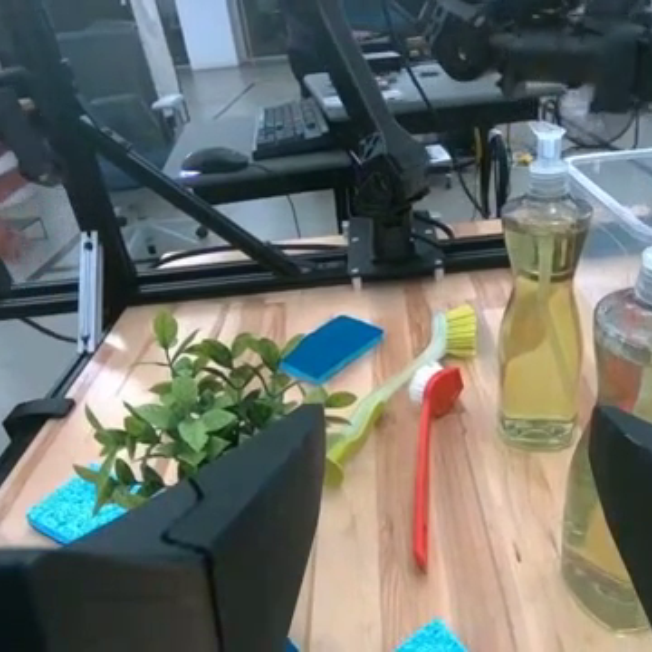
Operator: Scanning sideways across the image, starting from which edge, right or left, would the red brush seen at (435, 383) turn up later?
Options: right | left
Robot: left
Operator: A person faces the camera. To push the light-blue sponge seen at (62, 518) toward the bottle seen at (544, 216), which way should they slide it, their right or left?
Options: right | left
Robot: left
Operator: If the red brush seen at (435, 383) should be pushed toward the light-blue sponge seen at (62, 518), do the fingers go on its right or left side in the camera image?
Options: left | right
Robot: right
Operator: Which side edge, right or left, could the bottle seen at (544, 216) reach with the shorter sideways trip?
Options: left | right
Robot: right
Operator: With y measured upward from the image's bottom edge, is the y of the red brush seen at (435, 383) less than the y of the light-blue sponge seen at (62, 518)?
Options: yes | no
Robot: no
